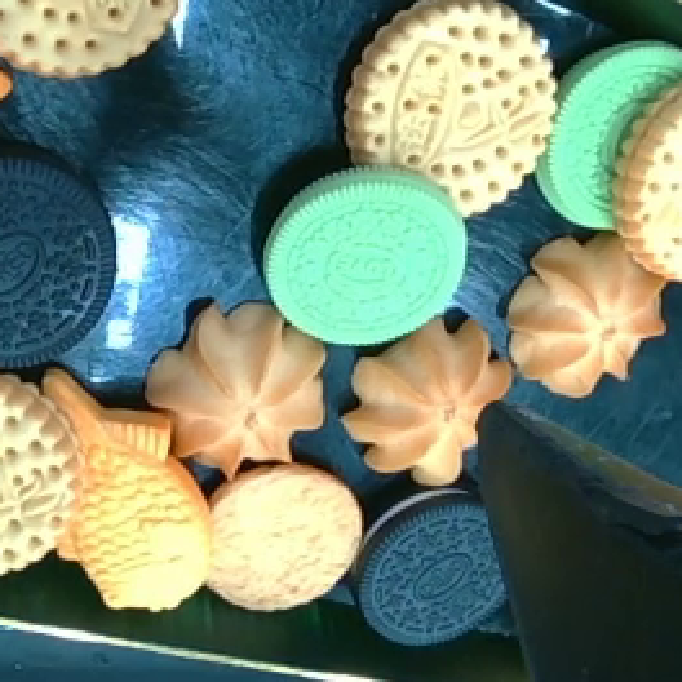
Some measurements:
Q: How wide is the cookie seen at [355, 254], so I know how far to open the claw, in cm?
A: Roughly 4.4 centimeters.
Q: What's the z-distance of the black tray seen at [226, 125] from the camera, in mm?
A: Roughly 216 millimeters.
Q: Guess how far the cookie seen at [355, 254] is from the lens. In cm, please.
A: Roughly 21.4 centimeters.
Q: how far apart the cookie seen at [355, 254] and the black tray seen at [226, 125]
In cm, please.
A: Roughly 3.9 centimeters.
